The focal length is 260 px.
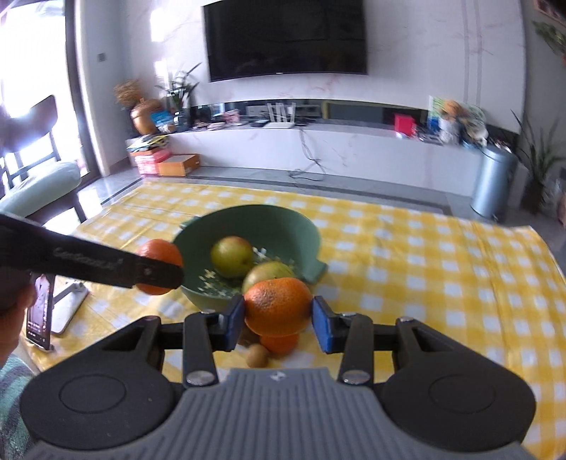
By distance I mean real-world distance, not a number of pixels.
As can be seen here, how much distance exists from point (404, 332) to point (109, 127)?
2.996 metres

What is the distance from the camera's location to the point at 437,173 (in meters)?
1.433

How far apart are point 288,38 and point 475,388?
1945 mm

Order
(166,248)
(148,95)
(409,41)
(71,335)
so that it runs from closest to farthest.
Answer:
(166,248)
(71,335)
(409,41)
(148,95)

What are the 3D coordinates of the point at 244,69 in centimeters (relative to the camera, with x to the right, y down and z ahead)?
(-24.8, -123.9, 165.7)

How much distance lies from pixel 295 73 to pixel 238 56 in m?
0.456

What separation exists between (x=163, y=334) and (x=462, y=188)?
1841mm

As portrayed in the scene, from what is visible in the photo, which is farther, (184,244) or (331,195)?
(331,195)

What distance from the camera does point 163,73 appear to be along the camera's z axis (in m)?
1.939

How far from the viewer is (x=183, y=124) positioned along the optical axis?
80.47 inches

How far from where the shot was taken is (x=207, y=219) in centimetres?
39.1

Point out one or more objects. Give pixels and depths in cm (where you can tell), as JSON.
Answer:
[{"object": "small brown fruit", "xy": [257, 355], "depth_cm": 25.9}, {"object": "stand", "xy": [69, 308], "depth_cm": 33.1}, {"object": "bowl", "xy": [279, 223], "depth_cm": 40.0}, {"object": "chair", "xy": [39, 177]}]

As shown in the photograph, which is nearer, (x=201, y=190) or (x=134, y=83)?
(x=201, y=190)

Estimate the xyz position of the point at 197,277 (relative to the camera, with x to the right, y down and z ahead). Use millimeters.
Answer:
(-118, 57, 373)

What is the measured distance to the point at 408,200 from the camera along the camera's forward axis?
139.6 centimetres

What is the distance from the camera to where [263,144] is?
1.785 metres

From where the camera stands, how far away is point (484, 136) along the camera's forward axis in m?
1.266

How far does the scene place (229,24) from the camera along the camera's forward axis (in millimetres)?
1448
